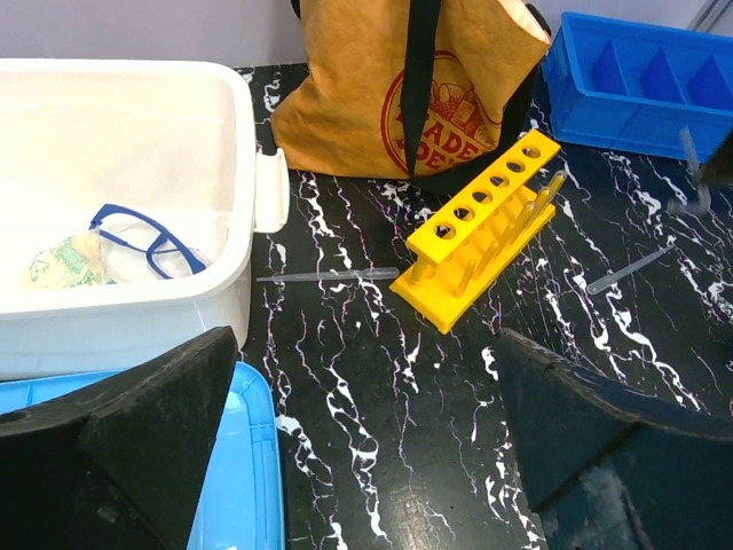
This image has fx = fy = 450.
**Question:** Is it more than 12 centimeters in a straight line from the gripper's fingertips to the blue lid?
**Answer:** yes

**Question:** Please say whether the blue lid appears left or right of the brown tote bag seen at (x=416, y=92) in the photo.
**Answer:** left

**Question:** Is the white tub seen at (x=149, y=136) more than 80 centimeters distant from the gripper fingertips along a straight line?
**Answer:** no

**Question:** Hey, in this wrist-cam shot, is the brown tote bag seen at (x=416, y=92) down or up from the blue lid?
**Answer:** up

